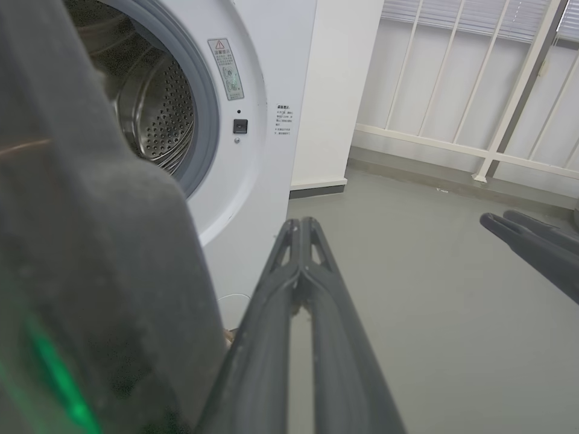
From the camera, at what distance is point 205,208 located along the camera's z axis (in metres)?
0.512

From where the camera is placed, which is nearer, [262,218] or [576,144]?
[262,218]

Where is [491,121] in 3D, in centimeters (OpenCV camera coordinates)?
(94.5, -44.7, 130.6)

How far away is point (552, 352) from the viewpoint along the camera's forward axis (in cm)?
72.9

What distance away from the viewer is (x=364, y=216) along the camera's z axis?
1.246 meters

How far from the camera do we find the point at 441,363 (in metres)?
0.679

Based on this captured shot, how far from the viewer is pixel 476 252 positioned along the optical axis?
1099 mm

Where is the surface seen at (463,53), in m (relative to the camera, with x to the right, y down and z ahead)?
(0.773, -0.728, 1.237)

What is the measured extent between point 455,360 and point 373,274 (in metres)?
0.322

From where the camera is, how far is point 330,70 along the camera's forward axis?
3.635 ft

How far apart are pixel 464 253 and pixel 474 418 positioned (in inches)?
25.27

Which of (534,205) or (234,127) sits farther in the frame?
(534,205)

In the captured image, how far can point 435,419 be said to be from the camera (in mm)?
572

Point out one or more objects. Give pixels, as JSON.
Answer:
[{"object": "door", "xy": [43, 241]}]

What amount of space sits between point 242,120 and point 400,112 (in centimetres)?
128.6

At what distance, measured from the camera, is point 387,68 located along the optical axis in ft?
4.729

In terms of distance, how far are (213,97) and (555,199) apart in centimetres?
164.4

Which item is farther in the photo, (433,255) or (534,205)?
(534,205)
